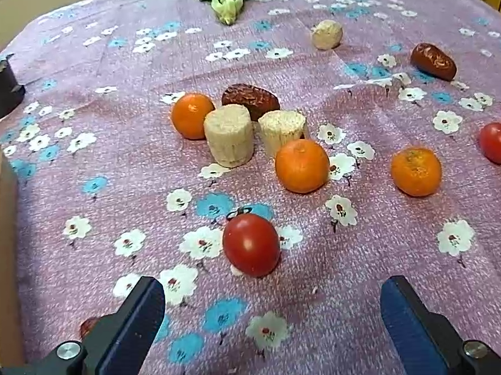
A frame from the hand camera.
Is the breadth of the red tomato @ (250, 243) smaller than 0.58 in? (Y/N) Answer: N
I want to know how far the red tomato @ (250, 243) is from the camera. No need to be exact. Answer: 6 in
